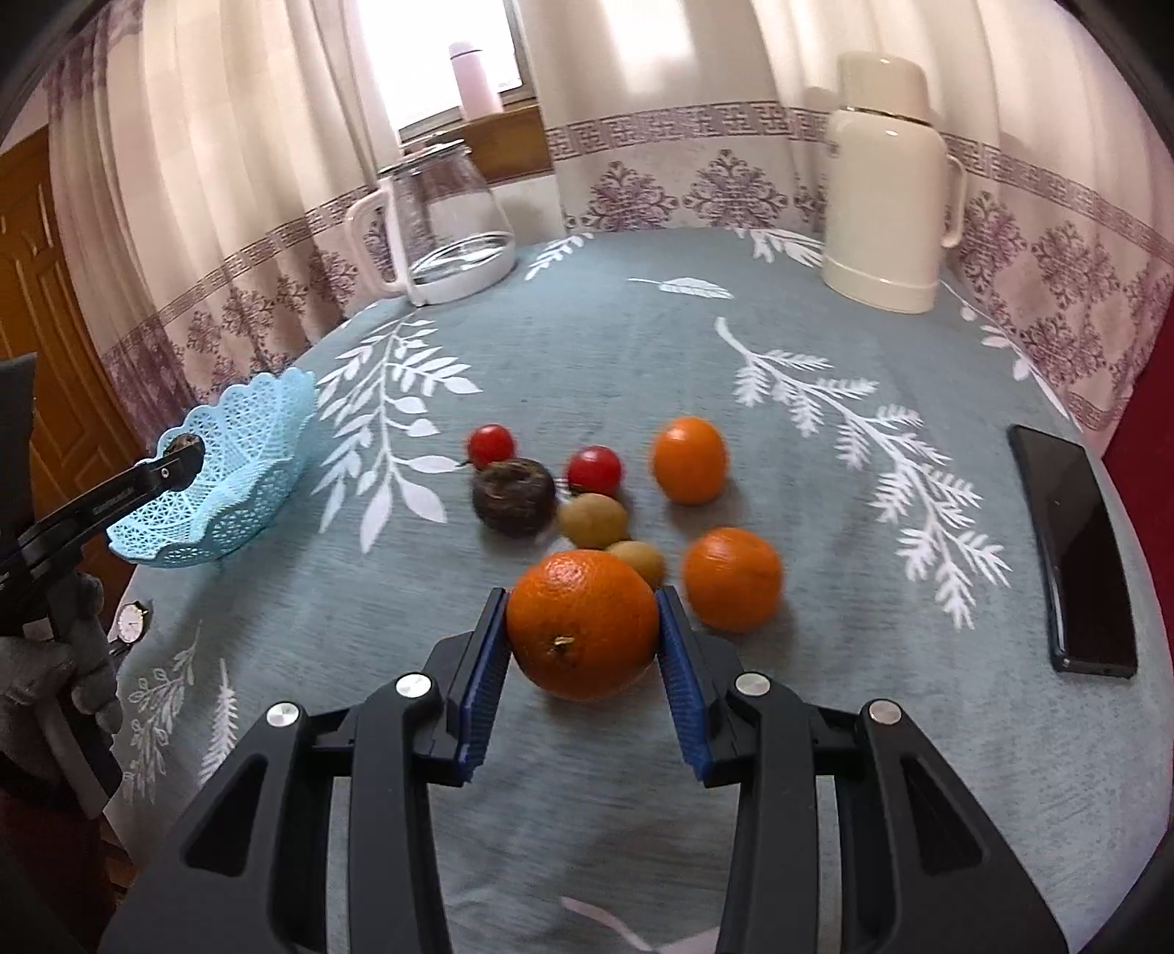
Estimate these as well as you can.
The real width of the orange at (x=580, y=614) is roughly 3.6 cm.
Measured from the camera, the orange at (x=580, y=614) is 9.7 cm away.
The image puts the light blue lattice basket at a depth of 32.7 cm.
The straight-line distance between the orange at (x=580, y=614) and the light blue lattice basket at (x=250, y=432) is 38.7 cm.
